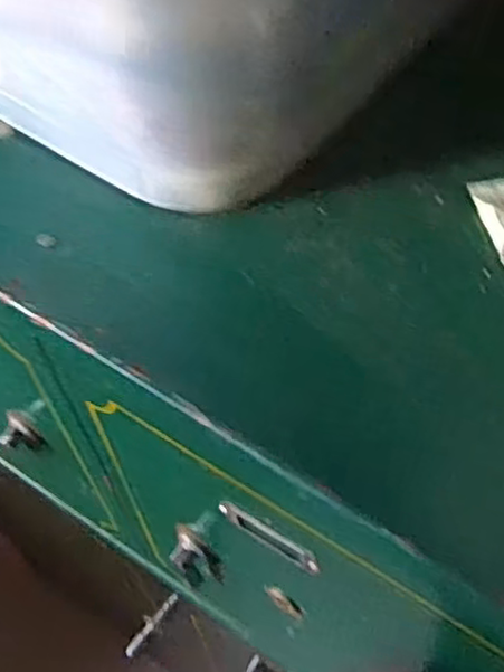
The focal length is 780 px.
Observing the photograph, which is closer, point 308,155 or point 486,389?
point 486,389

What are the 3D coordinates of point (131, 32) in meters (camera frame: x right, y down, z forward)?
(-0.045, -0.114, 0.317)

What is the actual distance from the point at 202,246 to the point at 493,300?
0.450ft

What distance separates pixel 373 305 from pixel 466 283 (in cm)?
4.5

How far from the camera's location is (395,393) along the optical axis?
337 mm

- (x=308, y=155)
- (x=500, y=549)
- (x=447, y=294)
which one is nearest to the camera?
(x=500, y=549)

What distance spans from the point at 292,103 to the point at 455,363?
5.46 inches

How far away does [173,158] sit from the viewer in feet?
1.196

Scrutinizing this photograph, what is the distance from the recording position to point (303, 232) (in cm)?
38.1

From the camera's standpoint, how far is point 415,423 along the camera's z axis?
1.084ft

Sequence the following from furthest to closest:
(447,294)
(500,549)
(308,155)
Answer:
(308,155), (447,294), (500,549)

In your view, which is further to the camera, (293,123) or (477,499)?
(293,123)

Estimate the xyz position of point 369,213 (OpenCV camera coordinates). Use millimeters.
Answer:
(58, -59, 388)

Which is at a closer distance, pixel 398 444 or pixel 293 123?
pixel 398 444

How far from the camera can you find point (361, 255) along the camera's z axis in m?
0.374

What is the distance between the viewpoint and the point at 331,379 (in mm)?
339

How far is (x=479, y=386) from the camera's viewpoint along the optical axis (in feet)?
1.097

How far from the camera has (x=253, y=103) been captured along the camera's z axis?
0.351m

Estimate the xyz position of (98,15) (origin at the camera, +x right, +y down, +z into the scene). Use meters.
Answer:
(-0.057, -0.120, 0.318)

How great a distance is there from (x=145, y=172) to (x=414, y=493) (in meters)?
0.191

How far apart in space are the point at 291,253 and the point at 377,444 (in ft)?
0.334

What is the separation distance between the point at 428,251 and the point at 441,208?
0.089ft

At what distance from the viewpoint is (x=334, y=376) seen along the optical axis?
340 millimetres
